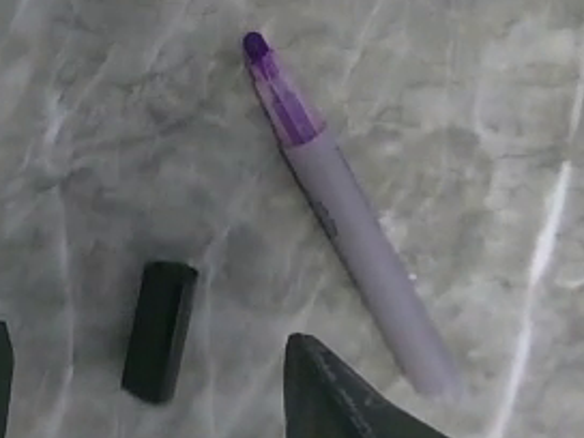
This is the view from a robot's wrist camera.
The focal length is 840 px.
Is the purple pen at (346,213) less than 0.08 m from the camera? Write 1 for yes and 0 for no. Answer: 0
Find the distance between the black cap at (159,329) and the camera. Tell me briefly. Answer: Depth: 0.183 m.
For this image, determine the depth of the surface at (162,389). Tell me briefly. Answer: Roughly 0.185 m from the viewpoint.
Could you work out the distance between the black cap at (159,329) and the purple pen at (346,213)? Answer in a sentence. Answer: They're about 0.049 m apart.
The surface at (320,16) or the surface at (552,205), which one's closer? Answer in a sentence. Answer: The surface at (320,16) is closest.
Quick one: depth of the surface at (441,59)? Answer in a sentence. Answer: I'd estimate 0.202 m.
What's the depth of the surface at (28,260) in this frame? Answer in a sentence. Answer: The surface at (28,260) sits about 0.173 m away.
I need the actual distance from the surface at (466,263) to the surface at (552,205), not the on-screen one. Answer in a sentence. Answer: My estimate is 0.027 m.
